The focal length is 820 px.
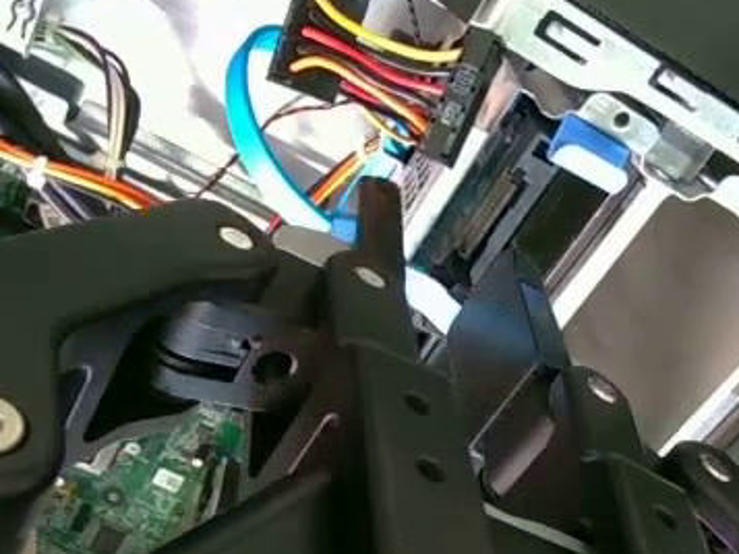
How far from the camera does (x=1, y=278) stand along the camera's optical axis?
8.4cm

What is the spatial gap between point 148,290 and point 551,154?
0.104m

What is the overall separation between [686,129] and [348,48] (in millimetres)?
71

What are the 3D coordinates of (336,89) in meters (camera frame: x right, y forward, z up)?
(-0.007, 0.176, 0.040)

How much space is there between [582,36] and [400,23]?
0.175 meters

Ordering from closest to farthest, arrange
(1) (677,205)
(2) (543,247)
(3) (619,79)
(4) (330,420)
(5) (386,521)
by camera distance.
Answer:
(5) (386,521) < (4) (330,420) < (3) (619,79) < (2) (543,247) < (1) (677,205)

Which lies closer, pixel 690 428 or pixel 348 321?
pixel 348 321

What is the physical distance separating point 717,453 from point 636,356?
15.2 centimetres

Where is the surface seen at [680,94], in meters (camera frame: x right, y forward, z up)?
(0.059, 0.155, 0.035)

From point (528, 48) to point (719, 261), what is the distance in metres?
0.125

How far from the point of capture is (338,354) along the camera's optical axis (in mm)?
98

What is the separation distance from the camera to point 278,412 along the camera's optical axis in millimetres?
111

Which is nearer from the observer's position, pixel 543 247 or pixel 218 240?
pixel 218 240

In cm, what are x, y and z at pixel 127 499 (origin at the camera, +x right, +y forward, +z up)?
(-12.2, 40.9, -11.2)

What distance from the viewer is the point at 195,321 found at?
10.3 centimetres

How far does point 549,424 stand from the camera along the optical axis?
11.7 cm

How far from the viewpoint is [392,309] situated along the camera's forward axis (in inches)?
4.45

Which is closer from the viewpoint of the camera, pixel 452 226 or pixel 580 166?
pixel 580 166

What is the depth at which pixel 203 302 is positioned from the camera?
101 millimetres

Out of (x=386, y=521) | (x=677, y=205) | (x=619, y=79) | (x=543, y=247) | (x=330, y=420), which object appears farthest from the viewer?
(x=677, y=205)

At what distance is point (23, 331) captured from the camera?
0.078 metres

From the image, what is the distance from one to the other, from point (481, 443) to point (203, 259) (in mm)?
53

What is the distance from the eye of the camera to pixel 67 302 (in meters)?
0.085
